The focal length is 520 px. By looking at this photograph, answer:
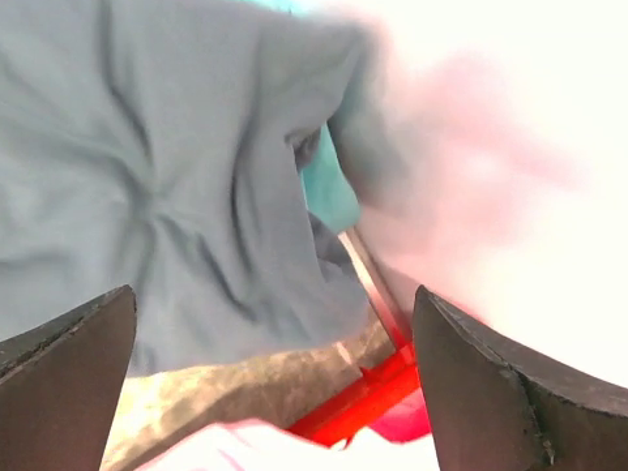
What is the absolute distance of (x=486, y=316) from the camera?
332 mm

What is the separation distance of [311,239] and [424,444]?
0.200 meters

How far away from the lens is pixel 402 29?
0.255 metres

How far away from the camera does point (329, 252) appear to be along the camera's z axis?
273mm

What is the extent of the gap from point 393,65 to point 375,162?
8.2 centimetres

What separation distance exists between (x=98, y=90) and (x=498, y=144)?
198mm

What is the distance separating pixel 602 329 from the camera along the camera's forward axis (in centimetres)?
24.9

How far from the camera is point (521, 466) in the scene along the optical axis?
0.263 ft

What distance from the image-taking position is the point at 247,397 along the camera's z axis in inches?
14.51

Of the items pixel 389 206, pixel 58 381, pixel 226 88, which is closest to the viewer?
pixel 58 381

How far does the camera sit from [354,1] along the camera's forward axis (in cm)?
27.4

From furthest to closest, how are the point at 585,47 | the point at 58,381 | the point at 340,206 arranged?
the point at 340,206 → the point at 585,47 → the point at 58,381

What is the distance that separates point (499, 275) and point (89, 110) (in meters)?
0.241

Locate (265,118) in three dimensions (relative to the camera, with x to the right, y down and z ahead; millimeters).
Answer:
(-24, -58, 252)

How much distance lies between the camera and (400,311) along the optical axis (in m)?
0.418

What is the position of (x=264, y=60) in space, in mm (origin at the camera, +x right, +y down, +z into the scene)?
(-24, -85, 248)

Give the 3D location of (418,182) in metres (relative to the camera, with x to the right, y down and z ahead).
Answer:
(0.063, -0.033, 0.316)

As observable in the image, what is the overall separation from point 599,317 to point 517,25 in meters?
0.140

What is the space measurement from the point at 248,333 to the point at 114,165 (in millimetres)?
115

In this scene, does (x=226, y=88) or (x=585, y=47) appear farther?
(x=226, y=88)

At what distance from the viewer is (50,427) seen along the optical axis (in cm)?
9.6

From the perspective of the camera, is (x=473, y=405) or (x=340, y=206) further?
(x=340, y=206)

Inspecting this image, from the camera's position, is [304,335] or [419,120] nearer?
[304,335]
